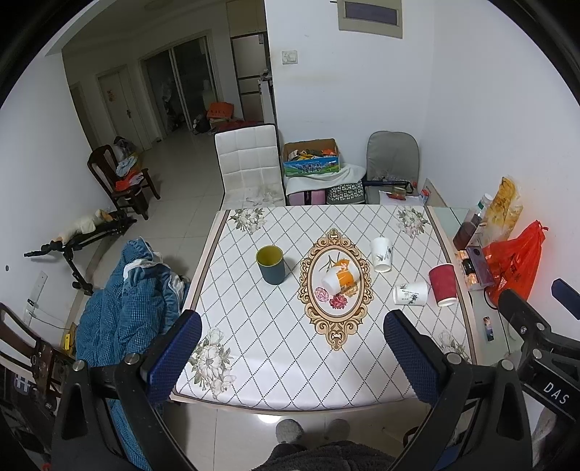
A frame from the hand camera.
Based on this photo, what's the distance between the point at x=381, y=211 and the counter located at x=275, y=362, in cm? About 65.5 centimetres.
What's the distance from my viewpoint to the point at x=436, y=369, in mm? It's about 62 millimetres away.
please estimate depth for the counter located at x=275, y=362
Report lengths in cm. 48.7 centimetres.
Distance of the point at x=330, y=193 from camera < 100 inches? yes
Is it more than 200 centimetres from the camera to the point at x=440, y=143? no
